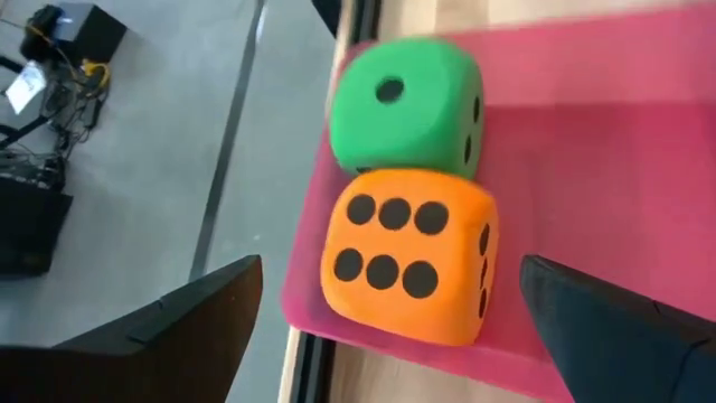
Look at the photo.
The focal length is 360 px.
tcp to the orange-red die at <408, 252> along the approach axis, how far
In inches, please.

2.2

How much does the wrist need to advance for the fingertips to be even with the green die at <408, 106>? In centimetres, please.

10.5

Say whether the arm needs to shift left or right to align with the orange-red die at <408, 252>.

right

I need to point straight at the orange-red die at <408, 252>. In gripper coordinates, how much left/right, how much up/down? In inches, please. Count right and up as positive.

+0.5, -0.9

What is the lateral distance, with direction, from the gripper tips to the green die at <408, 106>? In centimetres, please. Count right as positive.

+1.5

